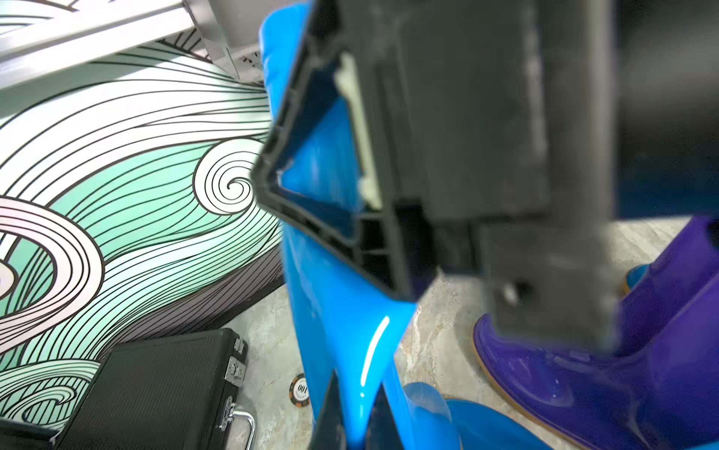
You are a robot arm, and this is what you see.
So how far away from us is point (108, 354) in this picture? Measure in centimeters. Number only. 38.7
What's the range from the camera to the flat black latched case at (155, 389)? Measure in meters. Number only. 0.335
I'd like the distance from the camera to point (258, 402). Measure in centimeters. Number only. 35.8
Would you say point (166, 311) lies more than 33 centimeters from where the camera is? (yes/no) yes
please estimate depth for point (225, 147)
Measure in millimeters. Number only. 361
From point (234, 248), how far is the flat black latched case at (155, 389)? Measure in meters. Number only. 0.208
